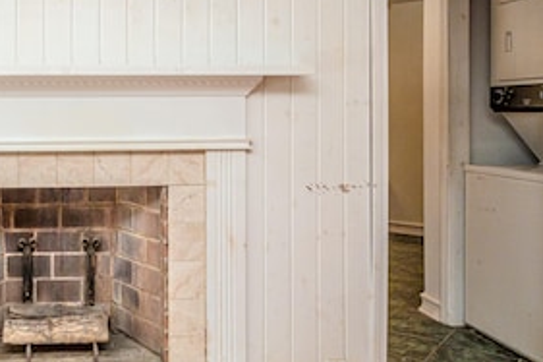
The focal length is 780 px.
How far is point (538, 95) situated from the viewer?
3.95m

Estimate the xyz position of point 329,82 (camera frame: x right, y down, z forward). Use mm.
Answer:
(221, -380, 2969)

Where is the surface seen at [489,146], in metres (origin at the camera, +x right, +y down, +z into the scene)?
(1.22, -0.20, 4.42)

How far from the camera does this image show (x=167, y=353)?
3.01 m

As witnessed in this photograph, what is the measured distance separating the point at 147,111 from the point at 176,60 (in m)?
0.22

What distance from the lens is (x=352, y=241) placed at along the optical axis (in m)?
3.02

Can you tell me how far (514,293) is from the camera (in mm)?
3889

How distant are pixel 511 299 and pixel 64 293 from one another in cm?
214

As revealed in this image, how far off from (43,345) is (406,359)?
1.70 m

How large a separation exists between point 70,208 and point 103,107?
0.59 meters

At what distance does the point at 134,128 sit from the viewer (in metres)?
2.87

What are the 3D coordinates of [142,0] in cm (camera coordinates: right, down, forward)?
(-49, -68, 285)

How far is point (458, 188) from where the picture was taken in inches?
172

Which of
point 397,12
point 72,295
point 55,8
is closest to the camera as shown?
point 55,8

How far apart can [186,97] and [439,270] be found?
2.18 m

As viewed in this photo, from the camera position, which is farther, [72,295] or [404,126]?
[404,126]

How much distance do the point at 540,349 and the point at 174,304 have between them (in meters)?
1.79

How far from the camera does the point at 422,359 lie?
381cm

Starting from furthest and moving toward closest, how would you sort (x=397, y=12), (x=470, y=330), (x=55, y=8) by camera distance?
(x=397, y=12)
(x=470, y=330)
(x=55, y=8)

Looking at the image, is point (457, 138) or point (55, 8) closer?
point (55, 8)

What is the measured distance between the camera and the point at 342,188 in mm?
3009

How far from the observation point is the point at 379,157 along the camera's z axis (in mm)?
2999

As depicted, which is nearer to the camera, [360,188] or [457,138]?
[360,188]
